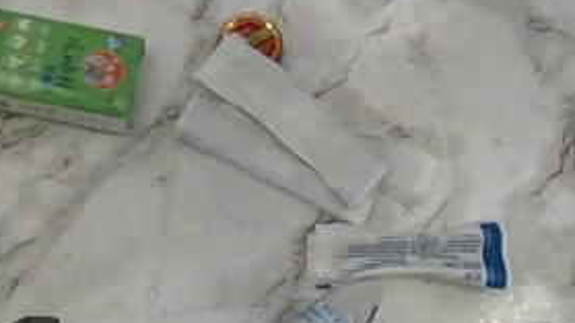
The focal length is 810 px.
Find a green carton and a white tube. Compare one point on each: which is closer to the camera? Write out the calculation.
Green carton: pixel (38, 66), depth ≈ 29.2 cm
White tube: pixel (468, 256), depth ≈ 33.3 cm
Comparison: 29.2 < 33.3
Closer: green carton
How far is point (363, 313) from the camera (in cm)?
32.4
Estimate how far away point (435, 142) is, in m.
0.347
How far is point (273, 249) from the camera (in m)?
0.323
